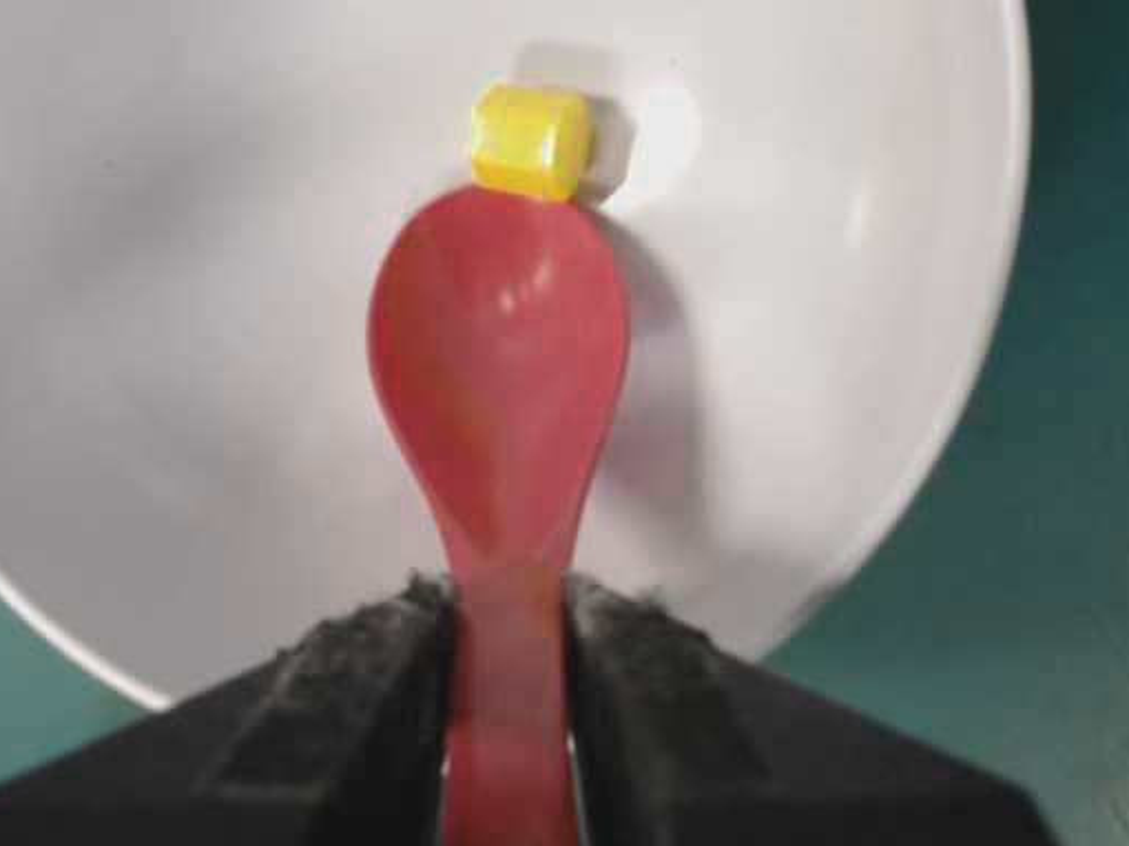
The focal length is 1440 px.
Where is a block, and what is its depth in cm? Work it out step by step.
Pixel: (527, 138)
Opposite edges: (472, 143), (596, 143)
Size in the image = 596 - 472 = 124 px
Physical size ≈ 1.9 cm
Depth = focal length · physical size / size in the image = 1440 · 1.9 / 124 = 22.1 cm
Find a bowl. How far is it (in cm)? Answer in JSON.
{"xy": [144, 333], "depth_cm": 21.6}
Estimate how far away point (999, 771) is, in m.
0.24
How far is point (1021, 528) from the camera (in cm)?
23.0
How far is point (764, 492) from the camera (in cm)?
19.2
